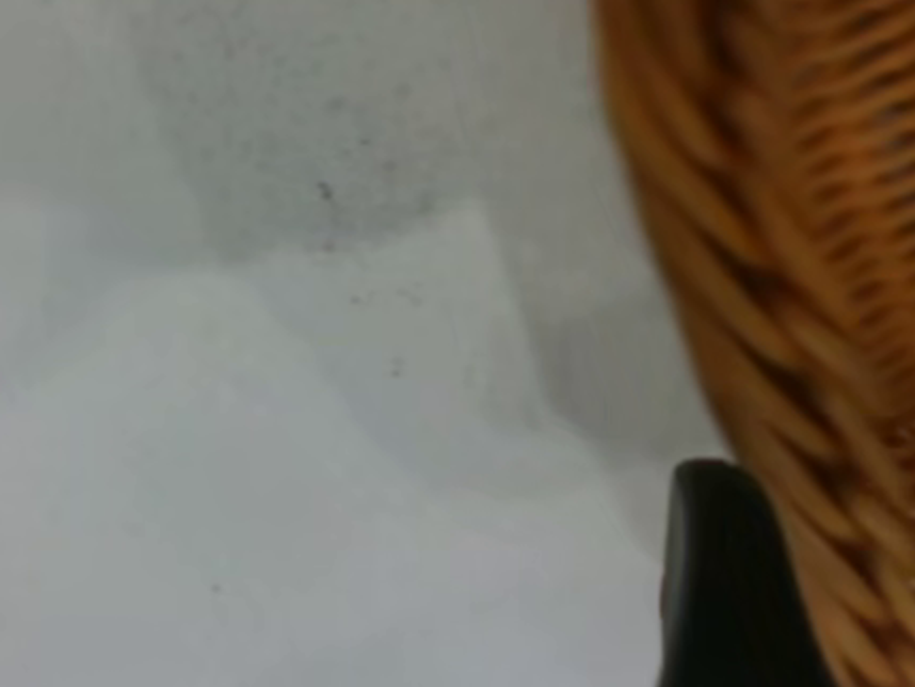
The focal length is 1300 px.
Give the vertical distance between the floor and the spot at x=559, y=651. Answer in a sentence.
It's 0.0 cm up.
